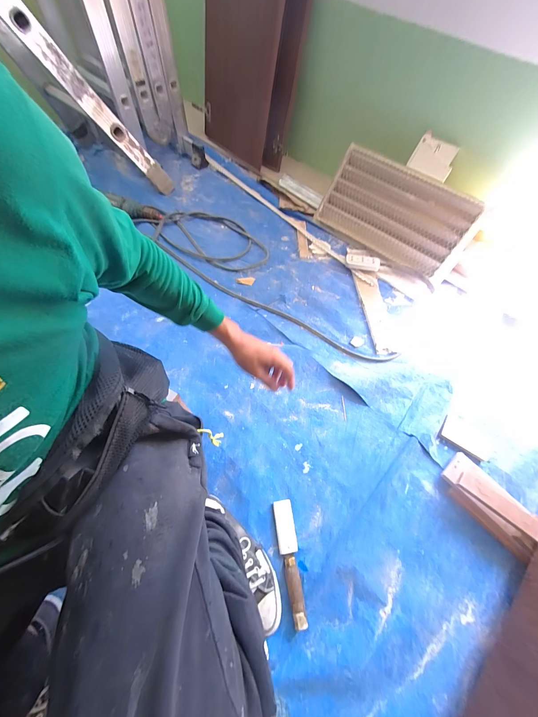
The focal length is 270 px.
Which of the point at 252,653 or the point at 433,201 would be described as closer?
the point at 252,653

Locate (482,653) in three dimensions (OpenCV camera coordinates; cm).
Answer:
(42.5, 58.7, 52.9)

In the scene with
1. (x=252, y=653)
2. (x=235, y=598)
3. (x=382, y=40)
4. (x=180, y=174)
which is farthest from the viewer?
(x=180, y=174)

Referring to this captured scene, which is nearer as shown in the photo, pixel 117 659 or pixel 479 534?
pixel 117 659

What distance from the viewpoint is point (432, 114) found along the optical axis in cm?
94.6

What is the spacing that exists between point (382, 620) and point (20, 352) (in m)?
0.773

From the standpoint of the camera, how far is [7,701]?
1.189 feet

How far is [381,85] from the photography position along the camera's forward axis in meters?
0.984

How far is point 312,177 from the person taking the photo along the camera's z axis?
117.0 centimetres

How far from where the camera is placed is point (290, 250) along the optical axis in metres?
1.025

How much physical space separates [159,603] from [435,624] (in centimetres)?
65.2

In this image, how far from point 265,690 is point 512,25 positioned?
5.463 feet

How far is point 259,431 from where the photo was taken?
28.33 inches

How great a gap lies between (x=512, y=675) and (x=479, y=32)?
69.82 inches

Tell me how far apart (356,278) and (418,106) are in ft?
2.142

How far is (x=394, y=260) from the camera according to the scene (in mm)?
956

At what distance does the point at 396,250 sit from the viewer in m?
0.948

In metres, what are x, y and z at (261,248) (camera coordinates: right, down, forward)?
(-0.029, -0.409, 1.011)

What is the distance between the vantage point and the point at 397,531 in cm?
63.1

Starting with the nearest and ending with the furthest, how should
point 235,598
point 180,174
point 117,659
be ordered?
point 117,659
point 235,598
point 180,174

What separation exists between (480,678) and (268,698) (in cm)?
56.1

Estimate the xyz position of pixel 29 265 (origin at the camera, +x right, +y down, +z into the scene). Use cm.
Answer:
(-14.3, -5.6, 16.3)

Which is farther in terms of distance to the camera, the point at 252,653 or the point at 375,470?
the point at 375,470
